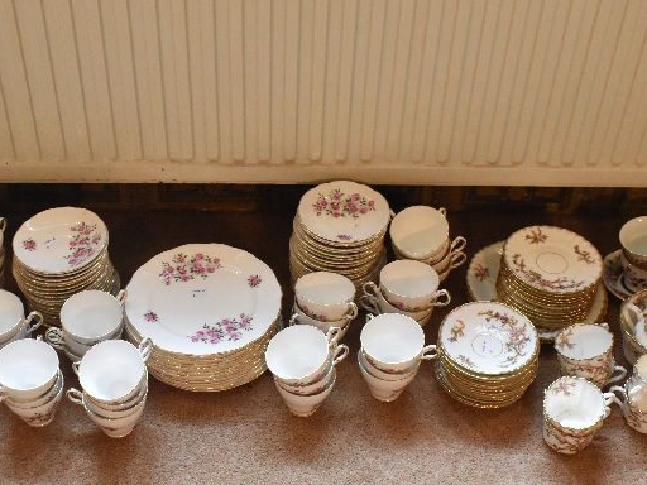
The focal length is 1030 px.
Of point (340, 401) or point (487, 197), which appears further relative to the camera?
point (487, 197)

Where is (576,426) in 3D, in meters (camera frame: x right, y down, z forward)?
(0.50, 0.37, 2.05)

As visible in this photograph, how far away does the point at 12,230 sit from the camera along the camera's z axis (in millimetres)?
2501

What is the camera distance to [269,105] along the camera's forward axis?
2223 millimetres

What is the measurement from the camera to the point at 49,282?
219 centimetres

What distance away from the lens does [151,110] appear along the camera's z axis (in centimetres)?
222

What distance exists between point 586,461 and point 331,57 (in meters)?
0.97

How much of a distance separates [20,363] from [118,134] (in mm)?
545

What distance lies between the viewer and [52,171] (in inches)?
91.6

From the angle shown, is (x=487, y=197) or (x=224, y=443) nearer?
(x=224, y=443)

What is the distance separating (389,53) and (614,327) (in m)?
0.80

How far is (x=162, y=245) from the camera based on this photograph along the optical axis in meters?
2.49

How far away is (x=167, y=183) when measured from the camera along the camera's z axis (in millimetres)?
2532

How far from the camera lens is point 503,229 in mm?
2564

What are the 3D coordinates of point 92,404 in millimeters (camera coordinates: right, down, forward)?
(-453, 319, 1990)

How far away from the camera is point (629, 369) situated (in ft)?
7.45

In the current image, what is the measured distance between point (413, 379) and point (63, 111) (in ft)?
3.13

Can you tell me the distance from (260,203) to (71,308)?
0.62 metres

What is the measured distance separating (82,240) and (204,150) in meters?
0.34

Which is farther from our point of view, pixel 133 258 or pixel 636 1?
pixel 133 258

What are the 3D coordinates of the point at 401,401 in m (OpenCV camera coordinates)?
(0.16, 0.34, 2.17)
